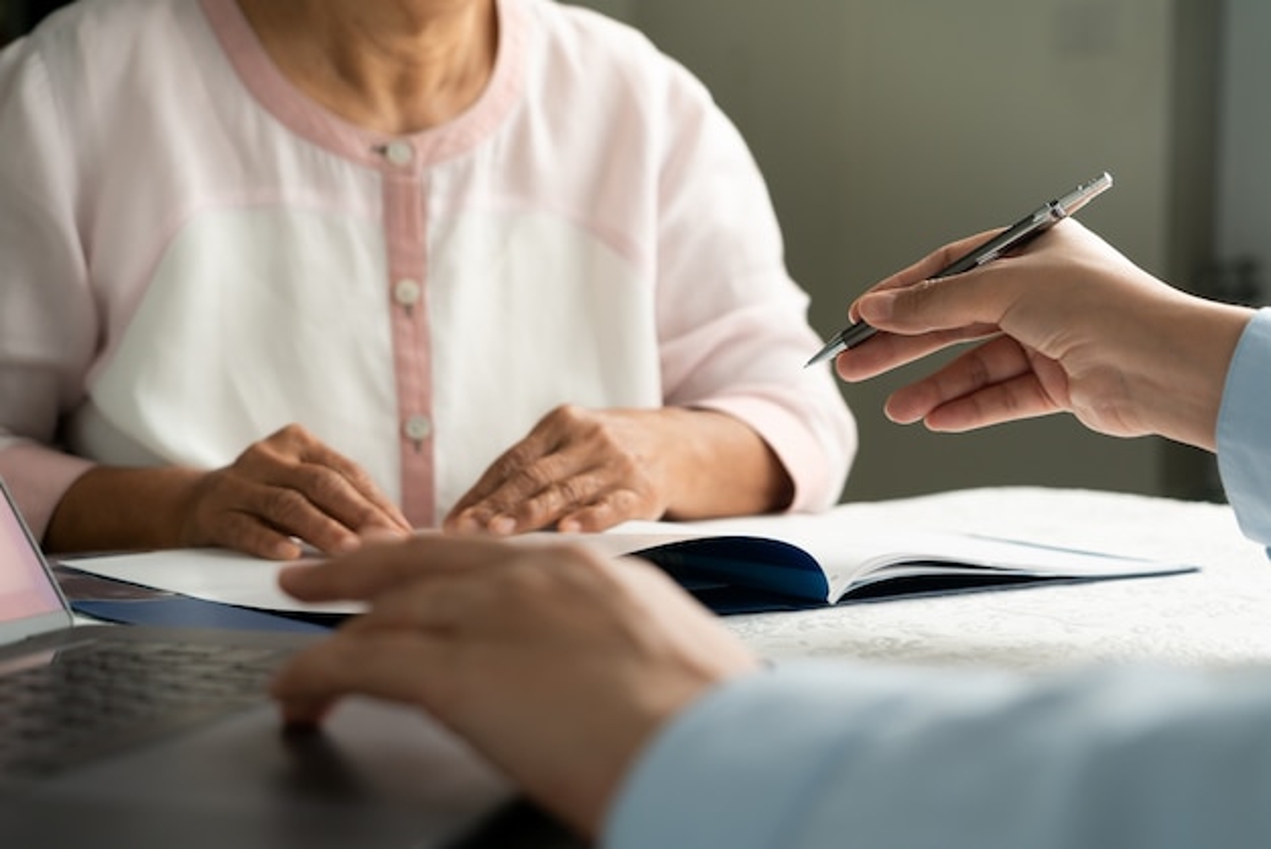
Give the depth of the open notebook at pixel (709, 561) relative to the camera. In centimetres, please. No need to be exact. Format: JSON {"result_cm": 92}
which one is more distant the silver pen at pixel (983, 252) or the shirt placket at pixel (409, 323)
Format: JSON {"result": "shirt placket"}
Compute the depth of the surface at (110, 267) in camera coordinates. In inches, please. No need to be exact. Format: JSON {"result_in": 48}
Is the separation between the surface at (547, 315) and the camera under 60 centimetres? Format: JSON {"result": false}
